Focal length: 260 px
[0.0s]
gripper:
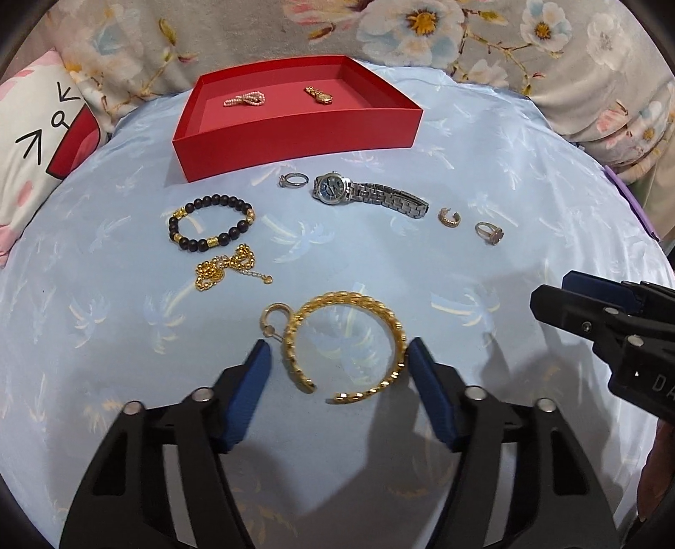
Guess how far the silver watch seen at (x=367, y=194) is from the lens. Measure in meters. approximately 0.193 metres
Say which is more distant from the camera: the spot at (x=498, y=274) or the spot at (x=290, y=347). the spot at (x=498, y=274)
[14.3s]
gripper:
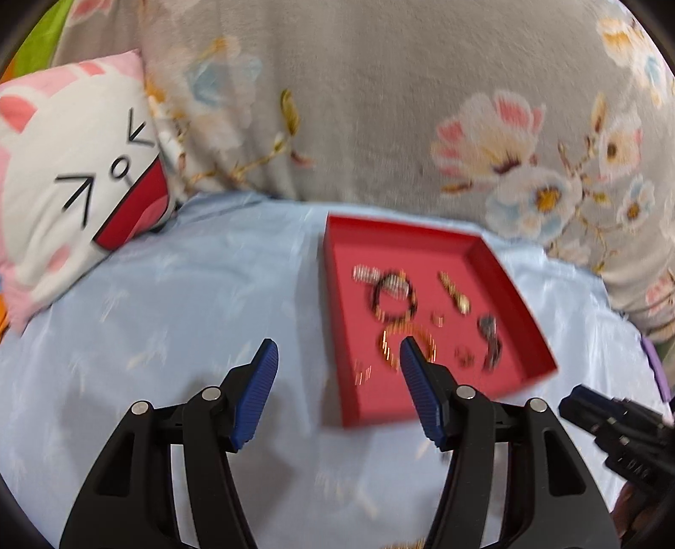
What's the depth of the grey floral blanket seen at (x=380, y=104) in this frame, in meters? approximately 0.305 metres
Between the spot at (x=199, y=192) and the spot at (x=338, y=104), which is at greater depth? the spot at (x=199, y=192)
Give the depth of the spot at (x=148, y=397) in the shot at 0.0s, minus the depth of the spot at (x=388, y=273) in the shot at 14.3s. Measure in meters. -0.202 metres
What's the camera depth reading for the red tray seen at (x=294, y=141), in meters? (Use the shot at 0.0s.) approximately 0.214 metres
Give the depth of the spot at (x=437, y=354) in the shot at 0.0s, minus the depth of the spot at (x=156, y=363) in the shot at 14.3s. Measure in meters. -0.056 metres
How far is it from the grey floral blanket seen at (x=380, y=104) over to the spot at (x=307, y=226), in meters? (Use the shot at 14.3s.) approximately 0.207 metres
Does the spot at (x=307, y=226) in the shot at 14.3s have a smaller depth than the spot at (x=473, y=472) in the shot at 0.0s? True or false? false
